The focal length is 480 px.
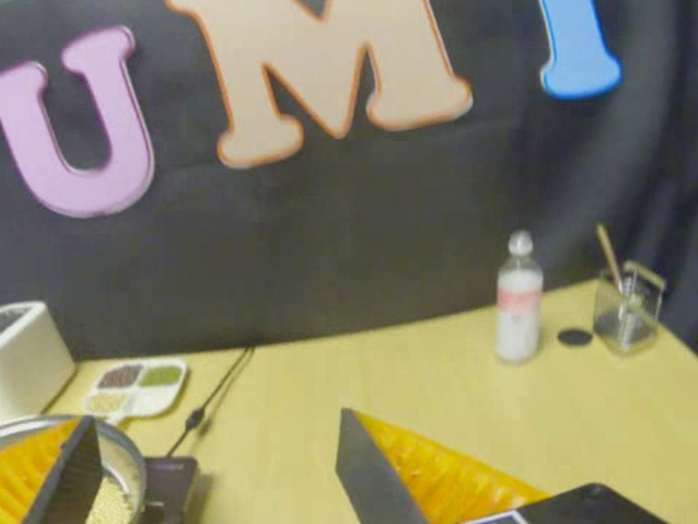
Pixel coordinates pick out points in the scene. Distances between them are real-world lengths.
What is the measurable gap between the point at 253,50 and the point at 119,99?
8.15 inches

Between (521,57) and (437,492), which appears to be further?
(521,57)

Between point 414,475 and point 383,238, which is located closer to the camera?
point 414,475

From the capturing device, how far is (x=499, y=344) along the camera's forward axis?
62.8 centimetres

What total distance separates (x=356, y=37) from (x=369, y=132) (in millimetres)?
150

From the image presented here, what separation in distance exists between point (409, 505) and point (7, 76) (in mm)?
756

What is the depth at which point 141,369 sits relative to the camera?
2.242 ft

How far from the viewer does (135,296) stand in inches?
27.31

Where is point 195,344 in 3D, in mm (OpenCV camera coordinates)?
(-253, 162, 745)

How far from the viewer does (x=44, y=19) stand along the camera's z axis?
48.6cm

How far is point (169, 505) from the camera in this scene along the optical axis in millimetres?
368

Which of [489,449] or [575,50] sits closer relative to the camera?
[489,449]

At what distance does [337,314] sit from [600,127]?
54.7 centimetres

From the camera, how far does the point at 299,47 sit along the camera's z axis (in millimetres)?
561

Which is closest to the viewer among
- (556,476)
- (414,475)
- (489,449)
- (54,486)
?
(54,486)

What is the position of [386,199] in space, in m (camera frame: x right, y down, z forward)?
(0.057, -0.099, 0.667)

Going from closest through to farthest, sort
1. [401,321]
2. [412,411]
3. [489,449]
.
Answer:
1. [489,449]
2. [412,411]
3. [401,321]

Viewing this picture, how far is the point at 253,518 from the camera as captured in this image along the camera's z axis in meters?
0.412

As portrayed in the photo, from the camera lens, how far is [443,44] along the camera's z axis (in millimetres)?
574

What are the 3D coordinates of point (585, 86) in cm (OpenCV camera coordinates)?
(38.8, -28.5, 61.1)

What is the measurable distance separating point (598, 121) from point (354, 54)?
0.404 m

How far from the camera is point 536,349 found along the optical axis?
61.7 centimetres

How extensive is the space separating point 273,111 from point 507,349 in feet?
1.595
